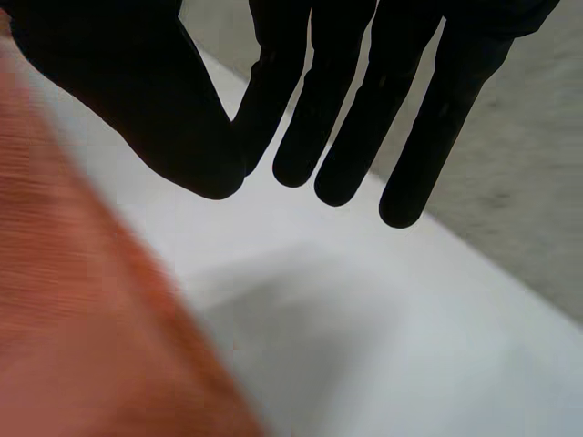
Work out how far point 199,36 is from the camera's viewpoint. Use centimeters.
Somewhere near 72.5 centimeters.
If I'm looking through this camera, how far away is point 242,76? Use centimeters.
It's about 66.9 centimeters away.
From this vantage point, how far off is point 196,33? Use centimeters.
Roughly 73.3 centimeters from the viewpoint.
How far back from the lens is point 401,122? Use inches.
Roughly 20.8 inches from the viewpoint.
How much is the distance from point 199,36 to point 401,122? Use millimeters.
About 457 millimeters.
